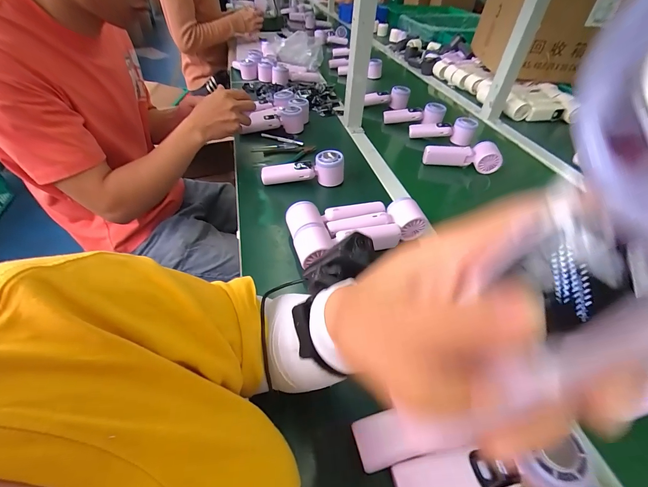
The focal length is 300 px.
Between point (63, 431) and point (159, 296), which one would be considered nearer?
point (63, 431)

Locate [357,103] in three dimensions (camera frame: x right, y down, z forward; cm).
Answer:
(9.5, -40.6, 86.7)

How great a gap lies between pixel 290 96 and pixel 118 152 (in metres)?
0.450

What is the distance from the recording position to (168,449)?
16.5cm

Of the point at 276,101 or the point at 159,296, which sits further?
the point at 276,101

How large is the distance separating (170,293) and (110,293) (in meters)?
0.036

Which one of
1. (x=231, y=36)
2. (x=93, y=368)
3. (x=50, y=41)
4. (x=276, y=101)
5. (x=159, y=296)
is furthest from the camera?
(x=231, y=36)

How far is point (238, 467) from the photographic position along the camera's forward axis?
188 mm

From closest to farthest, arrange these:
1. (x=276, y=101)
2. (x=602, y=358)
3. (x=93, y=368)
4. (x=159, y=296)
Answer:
1. (x=602, y=358)
2. (x=93, y=368)
3. (x=159, y=296)
4. (x=276, y=101)

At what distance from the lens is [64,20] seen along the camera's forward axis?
1.669 feet

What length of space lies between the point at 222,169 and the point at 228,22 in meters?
0.683

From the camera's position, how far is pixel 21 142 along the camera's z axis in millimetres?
473

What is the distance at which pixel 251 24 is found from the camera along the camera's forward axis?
149.7cm

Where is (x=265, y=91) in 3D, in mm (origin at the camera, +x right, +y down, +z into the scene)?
(-196, -511, 1007)

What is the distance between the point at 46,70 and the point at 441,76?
1.189 metres

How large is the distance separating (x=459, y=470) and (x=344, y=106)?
35.62 inches

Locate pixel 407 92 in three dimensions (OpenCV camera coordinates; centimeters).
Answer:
(26.1, -47.4, 93.7)

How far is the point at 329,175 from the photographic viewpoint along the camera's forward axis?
2.029ft

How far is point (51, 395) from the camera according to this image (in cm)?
14.5

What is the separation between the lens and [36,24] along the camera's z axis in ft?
1.608

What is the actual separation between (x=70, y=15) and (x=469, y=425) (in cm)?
77.4

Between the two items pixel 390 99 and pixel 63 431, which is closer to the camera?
pixel 63 431

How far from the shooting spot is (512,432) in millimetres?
100
